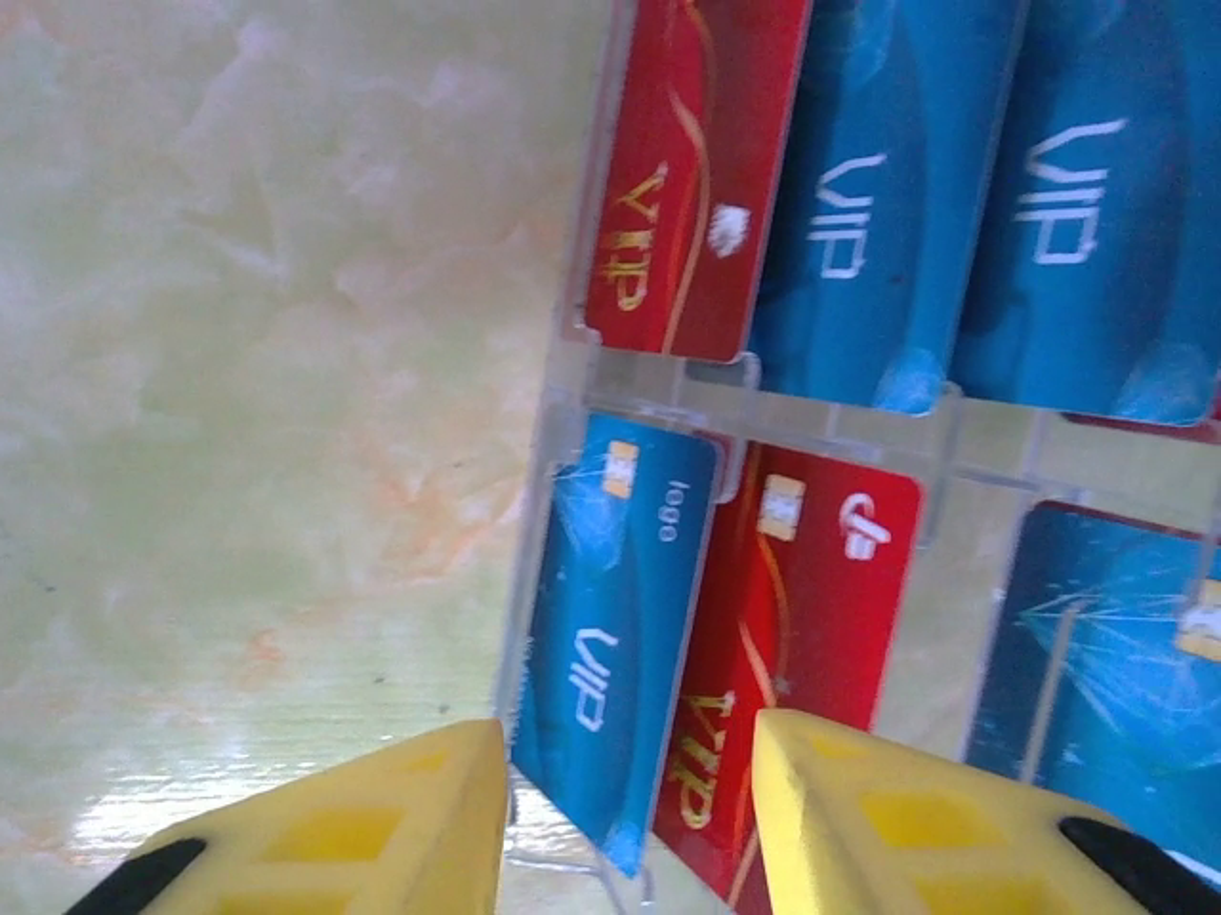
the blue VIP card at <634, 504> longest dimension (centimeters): 8.3
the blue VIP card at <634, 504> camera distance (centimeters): 14.6
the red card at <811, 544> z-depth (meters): 0.125
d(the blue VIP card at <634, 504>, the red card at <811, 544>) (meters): 0.036
